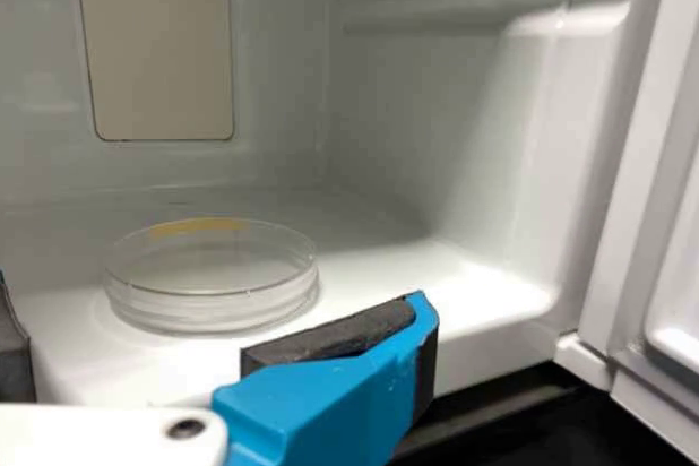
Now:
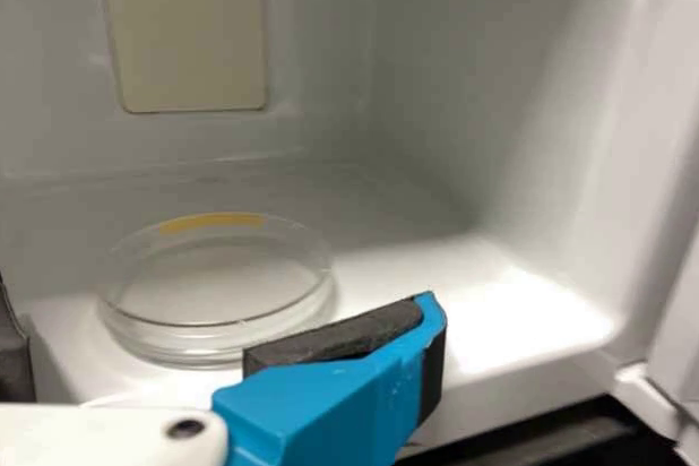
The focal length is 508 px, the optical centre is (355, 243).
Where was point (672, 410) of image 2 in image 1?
[603, 364]
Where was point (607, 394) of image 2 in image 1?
[550, 360]
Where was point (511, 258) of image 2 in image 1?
[463, 256]
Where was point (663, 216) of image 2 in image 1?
[582, 202]
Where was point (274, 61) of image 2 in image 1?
[240, 96]
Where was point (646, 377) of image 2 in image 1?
[580, 341]
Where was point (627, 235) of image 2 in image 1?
[555, 221]
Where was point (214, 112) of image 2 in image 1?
[184, 141]
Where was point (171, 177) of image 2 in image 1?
[142, 201]
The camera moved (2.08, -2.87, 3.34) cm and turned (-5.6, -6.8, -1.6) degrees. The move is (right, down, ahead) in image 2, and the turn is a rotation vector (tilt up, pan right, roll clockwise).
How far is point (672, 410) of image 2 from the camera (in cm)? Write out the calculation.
In image 1: (603, 364)
Lens distortion: small
Corrected for the turn = (603, 364) rotated by (5.6, 6.8, 1.6) degrees = (674, 327)
Shift in y = 327 - 410 = -83 px
Pixels from centre = 327 - 243 = 84 px
Depth = (focal length · move down - pixels from centre · move ahead) / shift = (508 · (-2.87) - 84 · 3.34) / (-83) = (-1457.96 - 280.56) / (-83) = -1738.52 / (-83) = 20.9 cm
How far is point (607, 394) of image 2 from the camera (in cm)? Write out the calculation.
In image 1: (550, 360)
Lens distortion: small
Corrected for the turn = (550, 360) rotated by (5.6, 6.8, 1.6) degrees = (616, 320)
Shift in y = 320 - 394 = -74 px
Pixels from centre = 320 - 243 = 77 px
Depth = (focal length · move down - pixels from centre · move ahead) / shift = (508 · (-2.87) - 77 · 3.34) / (-74) = (-1457.96 - 257.18) / (-74) = -1715.14 / (-74) = 23.2 cm
